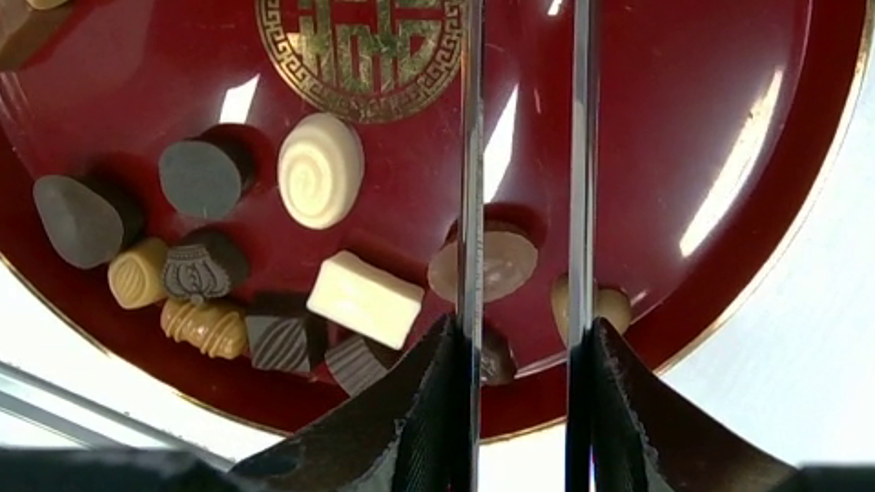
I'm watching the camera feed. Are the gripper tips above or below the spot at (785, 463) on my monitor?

In the photo, the gripper tips are above the spot at (785, 463).

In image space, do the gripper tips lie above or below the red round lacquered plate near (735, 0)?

The gripper tips appear below the red round lacquered plate near (735, 0) in the photo.

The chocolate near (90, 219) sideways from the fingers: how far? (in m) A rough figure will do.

It comes to 0.15 m to the left.

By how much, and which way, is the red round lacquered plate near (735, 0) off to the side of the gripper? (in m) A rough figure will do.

Roughly 0.06 m to the right for the red round lacquered plate.

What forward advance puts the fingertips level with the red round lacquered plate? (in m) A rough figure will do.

Something like 0.12 m.

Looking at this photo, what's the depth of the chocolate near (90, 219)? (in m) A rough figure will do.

Looks like 0.24 m.

